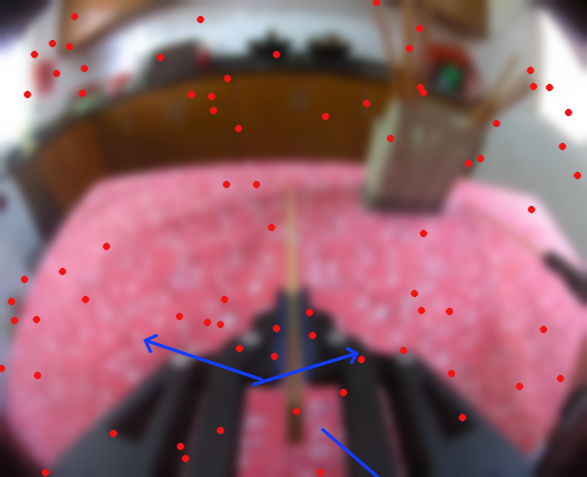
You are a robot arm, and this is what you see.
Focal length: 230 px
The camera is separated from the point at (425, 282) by 20.1 cm.
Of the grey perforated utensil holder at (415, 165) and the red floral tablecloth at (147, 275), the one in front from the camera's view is the red floral tablecloth.
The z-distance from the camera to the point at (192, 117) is 116.1 cm.
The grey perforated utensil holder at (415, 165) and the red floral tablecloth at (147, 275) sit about 32.2 cm from each other.
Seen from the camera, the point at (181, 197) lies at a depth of 28.7 cm.
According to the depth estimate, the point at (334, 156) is 143.9 cm from the camera.
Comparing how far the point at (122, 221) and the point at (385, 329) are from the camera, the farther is the point at (122, 221).
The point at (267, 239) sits 23.7 cm from the camera.
